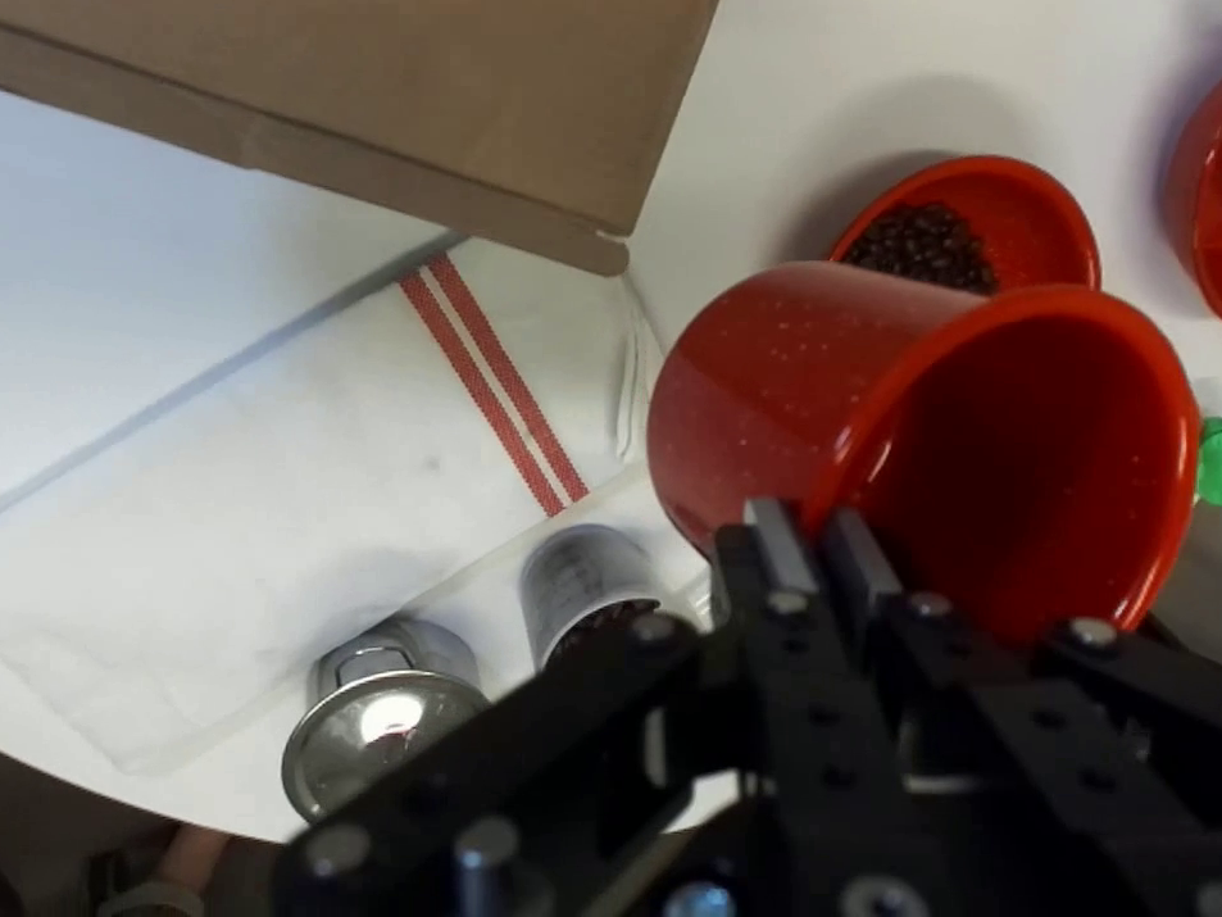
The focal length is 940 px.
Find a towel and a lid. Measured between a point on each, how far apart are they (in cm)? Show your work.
Towel: pixel (205, 549), depth ≈ 43.6 cm
Lid: pixel (387, 713), depth ≈ 43.1 cm
Offset across the image ≈ 11.4 cm
Depth offset = 43.6 − 43.1 = 0.5 cm
Distance = √(offset across the image² + depth offset²) = √(11.4² + 0.5²) = 11.4 cm
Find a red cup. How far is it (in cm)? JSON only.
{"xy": [986, 418], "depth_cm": 22.6}
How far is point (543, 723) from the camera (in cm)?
10.2
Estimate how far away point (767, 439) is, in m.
0.178
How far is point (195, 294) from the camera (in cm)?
39.6
